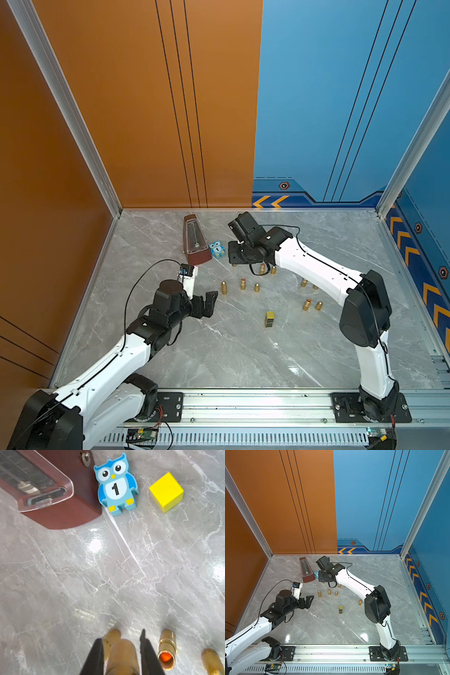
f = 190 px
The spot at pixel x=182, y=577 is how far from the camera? About 22.9 centimeters.
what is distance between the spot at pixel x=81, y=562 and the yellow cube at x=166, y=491 About 14.7 centimeters.
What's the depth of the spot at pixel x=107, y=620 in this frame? About 25.8 centimeters.
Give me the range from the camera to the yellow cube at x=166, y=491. About 20.7 centimeters.
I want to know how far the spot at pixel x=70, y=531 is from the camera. About 27.8 centimeters.
